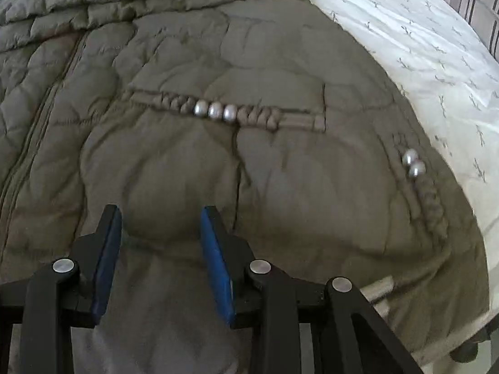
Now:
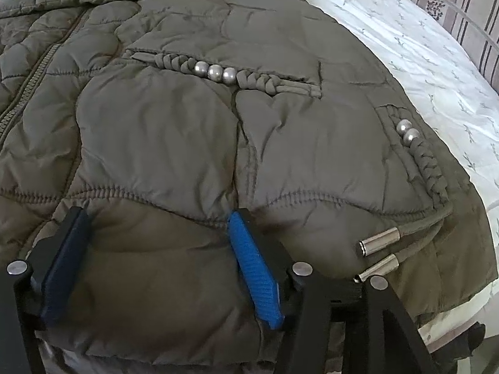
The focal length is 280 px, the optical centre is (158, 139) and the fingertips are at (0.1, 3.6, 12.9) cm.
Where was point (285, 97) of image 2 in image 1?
[287, 132]
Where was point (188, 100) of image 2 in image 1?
[187, 146]
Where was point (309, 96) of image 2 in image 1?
[312, 130]
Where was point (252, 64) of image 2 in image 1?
[252, 98]
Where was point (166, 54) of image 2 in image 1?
[165, 95]
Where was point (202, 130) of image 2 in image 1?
[201, 178]
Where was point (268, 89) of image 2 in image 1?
[270, 126]
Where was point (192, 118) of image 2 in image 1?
[191, 166]
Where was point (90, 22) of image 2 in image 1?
[87, 53]
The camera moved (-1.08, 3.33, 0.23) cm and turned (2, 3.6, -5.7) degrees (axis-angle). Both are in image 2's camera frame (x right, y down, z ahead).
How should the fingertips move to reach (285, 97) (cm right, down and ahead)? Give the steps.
Match in image 1: (287, 132)
Lens distortion: too large to triangulate
Depth ~ 14.8 cm
Right of the camera ~ 7.3 cm
Down from the camera ~ -2.5 cm
Offset = (right, down, depth) - fingertips = (7.3, -2.5, 14.8) - (0.1, 3.6, 12.9) = (7.2, -6.1, 1.9) cm
Between the fingers? no
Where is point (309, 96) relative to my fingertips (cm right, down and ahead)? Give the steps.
Match in image 1: (312, 130)
Lens distortion: too large to triangulate
Depth ~ 14.6 cm
Right of the camera ~ 8.9 cm
Down from the camera ~ -2.6 cm
Offset = (right, down, depth) - fingertips = (8.9, -2.6, 14.6) - (0.1, 3.6, 12.9) = (8.8, -6.2, 1.7) cm
Between the fingers? no
